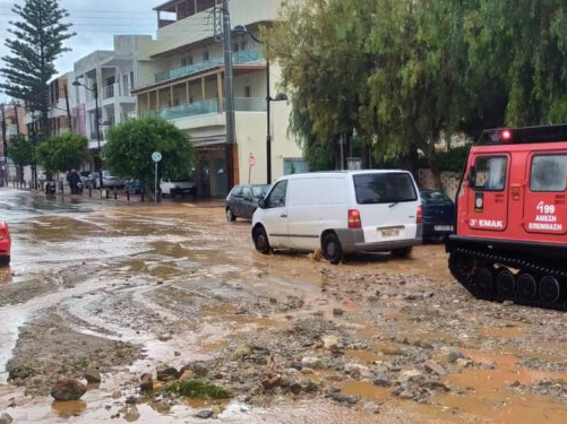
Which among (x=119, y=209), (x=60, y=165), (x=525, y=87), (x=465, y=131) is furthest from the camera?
(x=60, y=165)

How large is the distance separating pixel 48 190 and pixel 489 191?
191 ft

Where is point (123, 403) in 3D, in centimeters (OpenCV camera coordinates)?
(-142, 172, 797)

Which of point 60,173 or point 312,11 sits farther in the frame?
point 60,173

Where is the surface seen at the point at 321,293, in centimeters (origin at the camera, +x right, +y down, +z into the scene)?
(63, 133, 1417)

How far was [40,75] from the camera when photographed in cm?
7528

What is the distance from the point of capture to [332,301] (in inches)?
524

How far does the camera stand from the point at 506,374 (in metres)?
8.34

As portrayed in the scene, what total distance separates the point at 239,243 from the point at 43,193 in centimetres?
4774

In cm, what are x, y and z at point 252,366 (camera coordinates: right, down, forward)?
(-30, 158, 887)

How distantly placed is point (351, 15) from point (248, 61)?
906 inches

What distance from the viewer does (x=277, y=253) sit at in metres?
20.3

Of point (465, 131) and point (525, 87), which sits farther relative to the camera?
point (465, 131)

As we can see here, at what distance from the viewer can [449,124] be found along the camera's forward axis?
956 inches

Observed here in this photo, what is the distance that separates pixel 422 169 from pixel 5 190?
59.3 metres

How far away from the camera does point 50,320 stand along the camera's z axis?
12.2m

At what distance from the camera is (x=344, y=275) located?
16.3 m

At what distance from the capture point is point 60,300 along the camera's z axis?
552 inches

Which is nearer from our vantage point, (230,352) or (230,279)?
(230,352)

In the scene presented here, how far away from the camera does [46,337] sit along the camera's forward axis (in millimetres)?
10968

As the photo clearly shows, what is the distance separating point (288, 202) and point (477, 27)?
5912 mm

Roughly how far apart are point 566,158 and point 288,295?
4.86m

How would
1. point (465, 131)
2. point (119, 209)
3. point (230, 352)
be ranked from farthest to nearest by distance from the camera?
point (119, 209) → point (465, 131) → point (230, 352)
